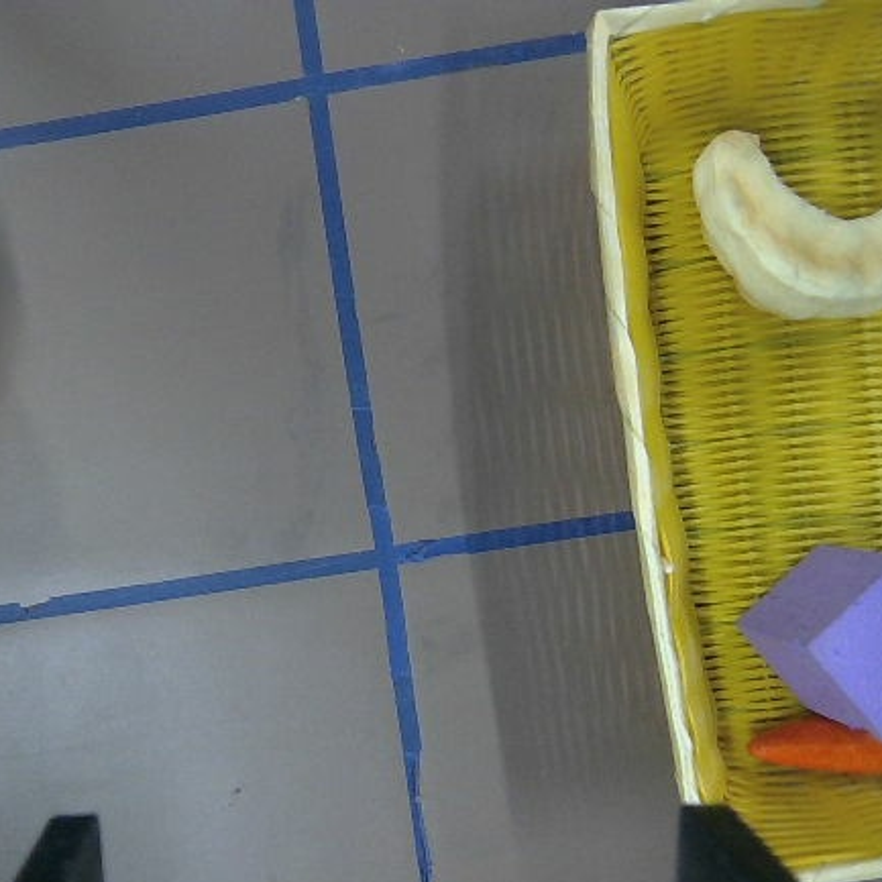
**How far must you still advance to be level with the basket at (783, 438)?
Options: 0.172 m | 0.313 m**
0.313 m

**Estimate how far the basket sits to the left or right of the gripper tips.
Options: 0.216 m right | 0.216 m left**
0.216 m right

